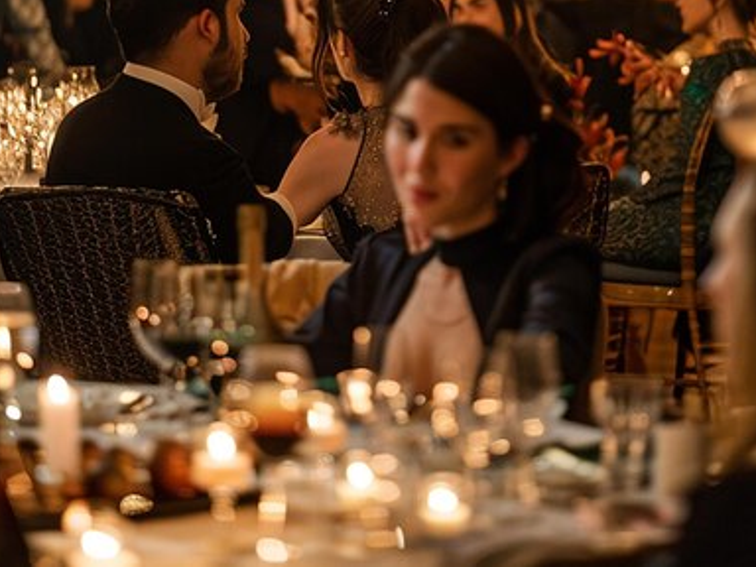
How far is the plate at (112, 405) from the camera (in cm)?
509.5
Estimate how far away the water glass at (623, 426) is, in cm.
422.4
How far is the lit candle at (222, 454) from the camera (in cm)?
431.7
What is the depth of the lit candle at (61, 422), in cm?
446.1
